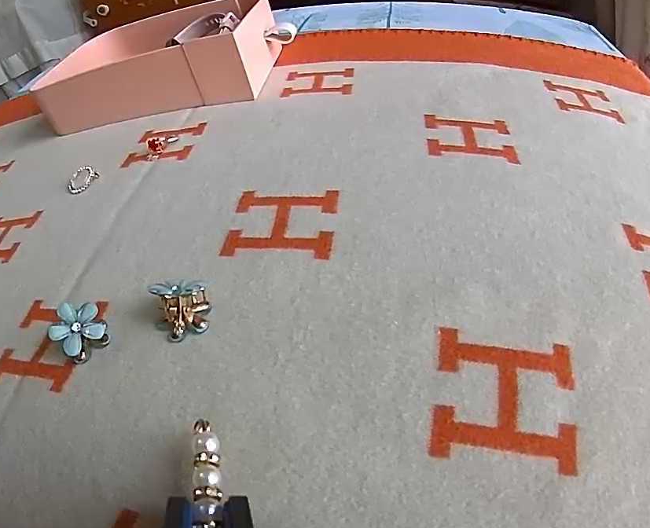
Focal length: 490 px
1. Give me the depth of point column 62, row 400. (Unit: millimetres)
149 mm
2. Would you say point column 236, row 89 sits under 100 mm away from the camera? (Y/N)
N
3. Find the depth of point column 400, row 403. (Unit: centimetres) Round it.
14 cm
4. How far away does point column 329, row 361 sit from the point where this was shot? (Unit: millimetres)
150 mm
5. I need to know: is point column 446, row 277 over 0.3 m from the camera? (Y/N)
N
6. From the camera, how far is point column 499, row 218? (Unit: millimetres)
192 mm
